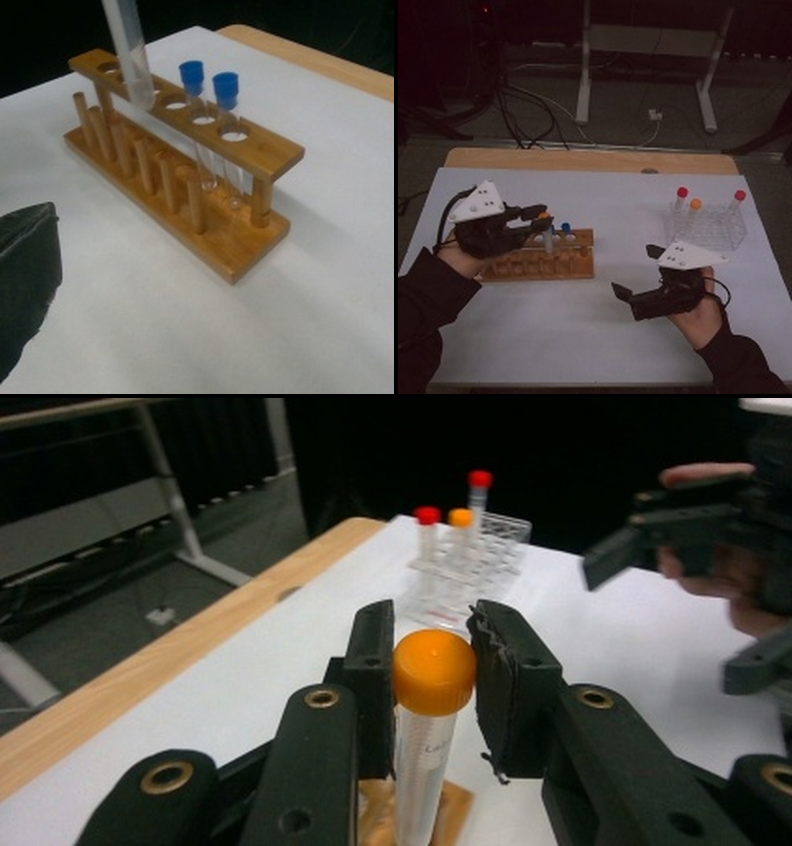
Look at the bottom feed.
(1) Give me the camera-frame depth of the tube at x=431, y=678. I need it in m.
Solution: It's roughly 0.085 metres from the lens.
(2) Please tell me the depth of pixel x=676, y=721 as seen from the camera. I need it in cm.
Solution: Somewhere near 34.4 centimetres.
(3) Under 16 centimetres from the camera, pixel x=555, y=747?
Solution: Yes
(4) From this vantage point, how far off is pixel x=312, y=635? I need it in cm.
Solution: Close to 44.6 centimetres.
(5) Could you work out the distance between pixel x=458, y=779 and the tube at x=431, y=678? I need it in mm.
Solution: Just about 252 millimetres.
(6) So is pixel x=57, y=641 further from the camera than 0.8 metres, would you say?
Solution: Yes
